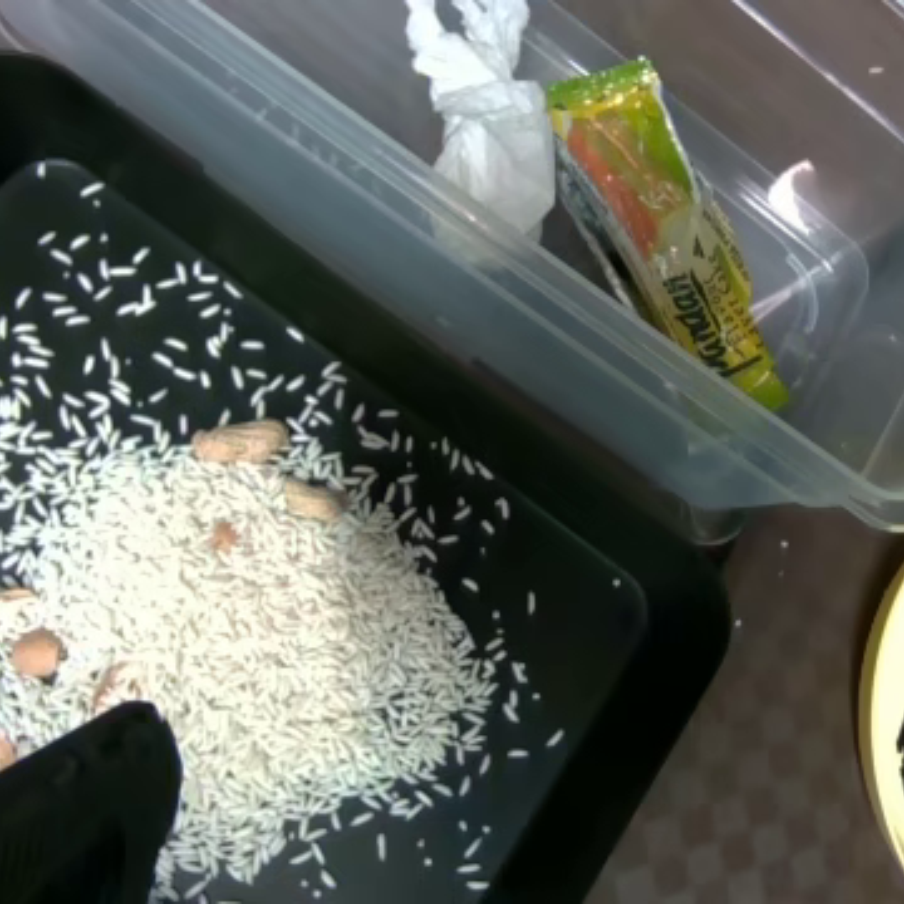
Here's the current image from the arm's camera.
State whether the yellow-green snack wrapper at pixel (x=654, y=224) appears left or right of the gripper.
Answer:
right
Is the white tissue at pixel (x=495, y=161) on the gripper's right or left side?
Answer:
left
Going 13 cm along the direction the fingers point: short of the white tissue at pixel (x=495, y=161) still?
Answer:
yes
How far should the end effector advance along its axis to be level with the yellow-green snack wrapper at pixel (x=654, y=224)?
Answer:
8.4 in
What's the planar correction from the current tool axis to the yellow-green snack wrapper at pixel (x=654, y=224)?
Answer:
1.7 in to the right, 0.8 in up
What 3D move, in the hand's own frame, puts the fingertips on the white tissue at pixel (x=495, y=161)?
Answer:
0.4 in to the left, 1.7 in up, 7.7 in forward
